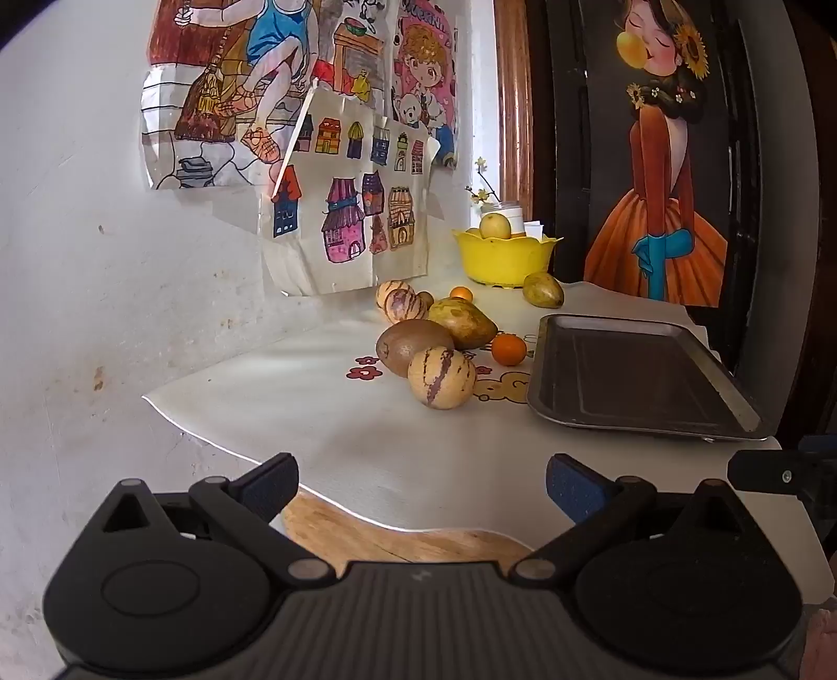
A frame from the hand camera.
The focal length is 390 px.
What gripper opening do I need for the striped pepino melon in cm?
Around 4.6 cm.
I need to know which of the green-brown mango and the empty dark metal tray is farther from the camera.
The green-brown mango.
Estimate how far from the lens the yellow bowl is. Measure in cm.
Around 64.7 cm.
Range to the striped pepino melon in cm?
Around 25.2 cm.
